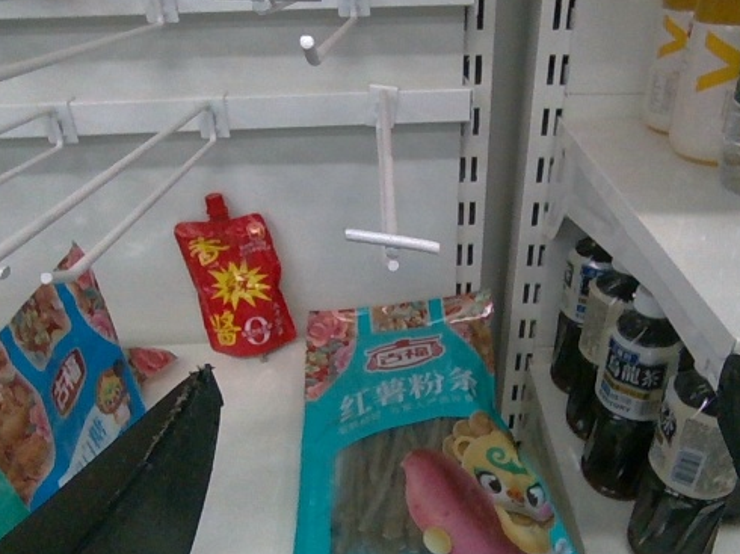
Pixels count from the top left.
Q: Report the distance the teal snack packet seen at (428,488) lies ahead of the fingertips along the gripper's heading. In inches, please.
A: ~8.5 in
